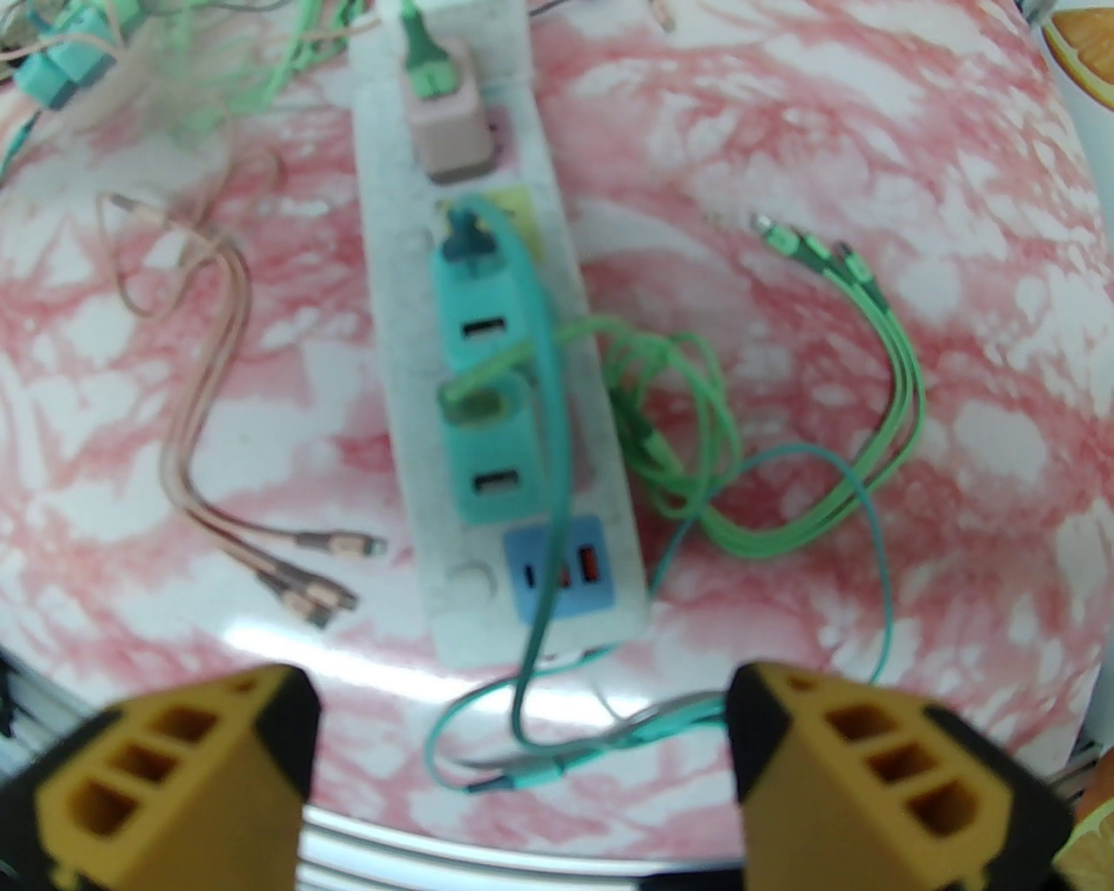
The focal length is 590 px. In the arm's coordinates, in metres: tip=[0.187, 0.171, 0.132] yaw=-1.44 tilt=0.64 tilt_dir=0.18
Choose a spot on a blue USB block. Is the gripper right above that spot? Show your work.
Blue USB block: pixel (566, 569)
Going straight down, the gripper lands at: (542, 618)
Offset right in the image ≈ 0.007 m
Offset up in the image ≈ 0.017 m
Image right, in the arm's axes = (cos(yaw), sin(yaw)) = (cos(-1.44), sin(-1.44)) = (0.130, -0.991)
Image up, in the arm's axes = (-sin(yaw), cos(yaw)) = (0.991, 0.130)
Move = offset right × image right + offset up × image up = 0.007 × (0.130, -0.991) + 0.017 × (0.991, 0.130) = (0.018, -0.005) m
Target = tip + move = (0.187, 0.171) + (0.018, -0.005) = (0.205, 0.166) m
Distance to move = √(0.018² + (-0.005)²) = 0.019 m
Lined up (within 0.02 m)? 0.019 < 0.02, so yes
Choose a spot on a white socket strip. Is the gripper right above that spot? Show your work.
White socket strip: pixel (395, 418)
Going straight down, the gripper lands at: (542, 618)
Offset right in the image ≈ -0.051 m
Offset up in the image ≈ 0.070 m
Image right, in the arm's axes = (cos(yaw), sin(yaw)) = (cos(-1.44), sin(-1.44)) = (0.130, -0.991)
Image up, in the arm's axes = (-sin(yaw), cos(yaw)) = (0.991, 0.130)
Move = offset right × image right + offset up × image up = -0.051 × (0.130, -0.991) + 0.070 × (0.991, 0.130) = (0.063, 0.060) m
Target = tip + move = (0.187, 0.171) + (0.063, 0.060) = (0.250, 0.231) m
Distance to move = √(0.063² + 0.060²) = 0.087 m
Lined up (within 0.02 m)? 0.087 ≥ 0.02, so no
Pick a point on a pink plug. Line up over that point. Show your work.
Pink plug: pixel (447, 131)
Going straight down, the gripper lands at: (542, 618)
Offset right in the image ≈ -0.028 m
Offset up in the image ≈ 0.160 m
Image right, in the arm's axes = (cos(yaw), sin(yaw)) = (cos(-1.44), sin(-1.44)) = (0.130, -0.991)
Image up, in the arm's axes = (-sin(yaw), cos(yaw)) = (0.991, 0.130)
Move = offset right × image right + offset up × image up = -0.028 × (0.130, -0.991) + 0.160 × (0.991, 0.130) = (0.155, 0.049) m
Target = tip + move = (0.187, 0.171) + (0.155, 0.049) = (0.342, 0.220) m
Distance to move = √(0.155² + 0.049²) = 0.163 m
Already lined up (within 0.02 m)? 0.163 ≥ 0.02, so no
